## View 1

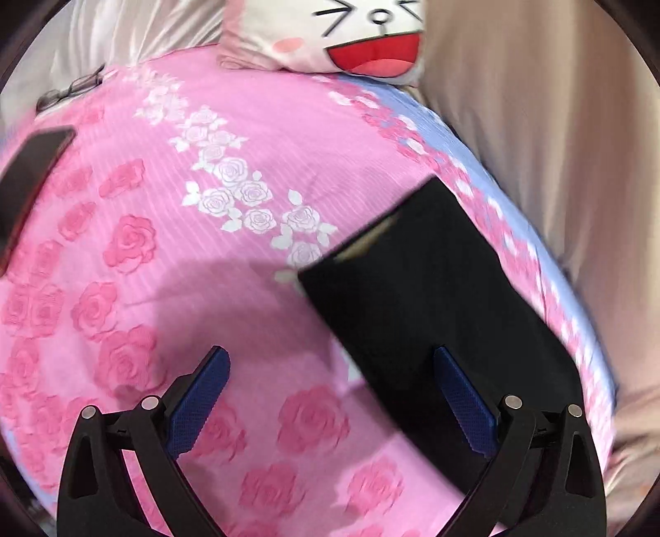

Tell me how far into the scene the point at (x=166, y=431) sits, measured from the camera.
5.5 centimeters.

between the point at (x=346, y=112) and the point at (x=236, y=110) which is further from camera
The point at (x=346, y=112).

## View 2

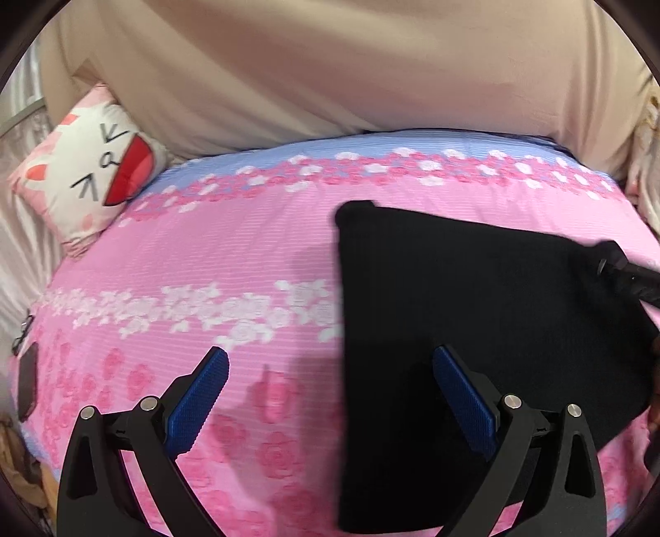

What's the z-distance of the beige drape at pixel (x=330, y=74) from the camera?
31.8 centimeters.

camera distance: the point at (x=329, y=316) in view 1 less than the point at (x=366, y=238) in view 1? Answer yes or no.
Yes.

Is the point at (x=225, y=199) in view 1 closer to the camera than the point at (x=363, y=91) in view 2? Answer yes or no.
Yes.

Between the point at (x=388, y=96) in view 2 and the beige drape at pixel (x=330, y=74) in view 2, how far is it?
10.5 centimeters.

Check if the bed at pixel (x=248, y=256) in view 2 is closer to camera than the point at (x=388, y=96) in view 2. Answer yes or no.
Yes.

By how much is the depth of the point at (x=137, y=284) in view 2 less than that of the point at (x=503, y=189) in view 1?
12.2 centimeters.

